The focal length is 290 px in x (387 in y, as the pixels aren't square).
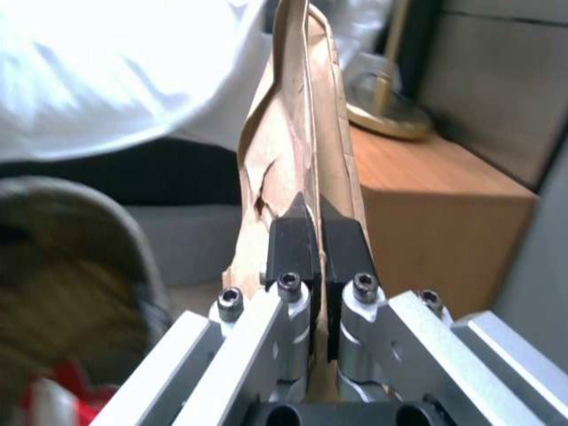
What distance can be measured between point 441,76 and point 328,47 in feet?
2.151

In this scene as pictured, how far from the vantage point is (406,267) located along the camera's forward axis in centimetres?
47.1

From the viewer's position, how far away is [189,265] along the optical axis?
841 millimetres

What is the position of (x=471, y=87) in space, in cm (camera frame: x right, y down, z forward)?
(40.6, -20.2, 61.5)

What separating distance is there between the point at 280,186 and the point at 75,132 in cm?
63.2

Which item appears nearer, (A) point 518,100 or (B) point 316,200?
(B) point 316,200

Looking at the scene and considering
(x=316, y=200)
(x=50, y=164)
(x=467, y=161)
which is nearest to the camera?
(x=316, y=200)

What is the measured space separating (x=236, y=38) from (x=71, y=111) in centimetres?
35.9

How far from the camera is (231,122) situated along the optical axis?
2.286 ft

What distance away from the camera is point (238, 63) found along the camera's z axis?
579 mm

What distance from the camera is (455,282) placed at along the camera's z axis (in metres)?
0.520

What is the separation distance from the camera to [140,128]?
612 millimetres

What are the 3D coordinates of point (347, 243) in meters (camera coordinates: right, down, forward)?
(0.025, 0.009, 0.114)

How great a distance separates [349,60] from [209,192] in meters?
0.441

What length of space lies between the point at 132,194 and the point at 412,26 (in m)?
0.788

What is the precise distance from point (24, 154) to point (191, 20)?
1.389ft

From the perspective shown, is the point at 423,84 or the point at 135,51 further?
the point at 423,84

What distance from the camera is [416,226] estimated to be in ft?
1.441

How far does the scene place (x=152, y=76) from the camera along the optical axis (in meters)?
0.588

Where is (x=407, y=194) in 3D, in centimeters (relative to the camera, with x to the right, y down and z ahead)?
(17.8, -1.9, 41.1)

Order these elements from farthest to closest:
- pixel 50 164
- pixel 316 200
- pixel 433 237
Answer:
1. pixel 50 164
2. pixel 433 237
3. pixel 316 200

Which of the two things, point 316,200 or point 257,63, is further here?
point 257,63

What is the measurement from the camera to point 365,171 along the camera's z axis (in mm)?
435
